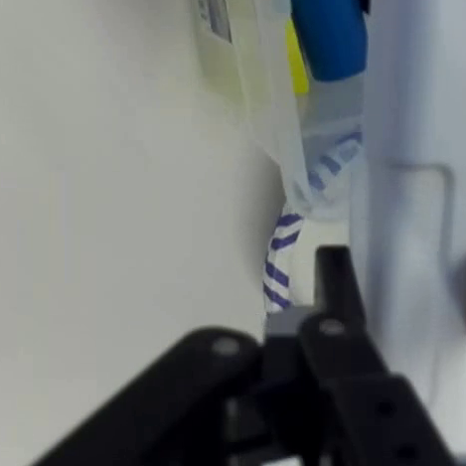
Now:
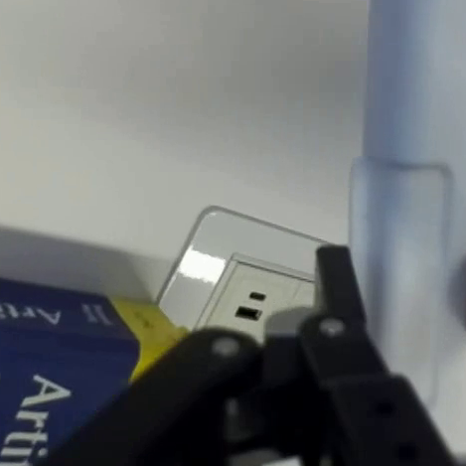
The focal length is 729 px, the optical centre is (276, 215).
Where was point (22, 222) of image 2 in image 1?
out of view
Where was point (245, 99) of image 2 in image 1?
out of view
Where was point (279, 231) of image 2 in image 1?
out of view
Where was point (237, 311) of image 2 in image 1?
out of view
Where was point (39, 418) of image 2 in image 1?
out of view
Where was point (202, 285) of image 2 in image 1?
out of view
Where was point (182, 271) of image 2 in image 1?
out of view
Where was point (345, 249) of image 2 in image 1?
on the gripper
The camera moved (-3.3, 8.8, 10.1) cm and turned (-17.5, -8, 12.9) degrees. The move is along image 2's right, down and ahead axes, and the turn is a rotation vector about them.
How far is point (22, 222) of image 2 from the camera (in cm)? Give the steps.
In image 1: out of view, so can't triangulate
Estimated depth ≈ 26.2 cm
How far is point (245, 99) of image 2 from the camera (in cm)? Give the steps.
In image 1: out of view, so can't triangulate
Estimated depth ≈ 28.1 cm
